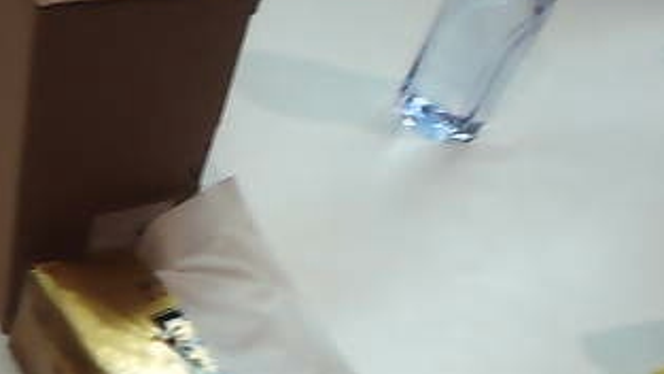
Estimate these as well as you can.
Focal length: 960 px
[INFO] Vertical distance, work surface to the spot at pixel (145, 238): 0.067 m
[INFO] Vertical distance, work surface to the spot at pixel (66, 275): 0.058 m
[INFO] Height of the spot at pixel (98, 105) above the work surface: 0.129 m
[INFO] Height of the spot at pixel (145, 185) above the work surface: 0.082 m
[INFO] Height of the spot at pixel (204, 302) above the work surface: 0.064 m
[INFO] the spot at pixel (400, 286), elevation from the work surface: 0.000 m
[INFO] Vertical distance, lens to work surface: 0.353 m
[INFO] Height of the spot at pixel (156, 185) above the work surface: 0.080 m
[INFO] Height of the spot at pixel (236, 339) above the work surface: 0.062 m
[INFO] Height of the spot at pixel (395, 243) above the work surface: 0.000 m
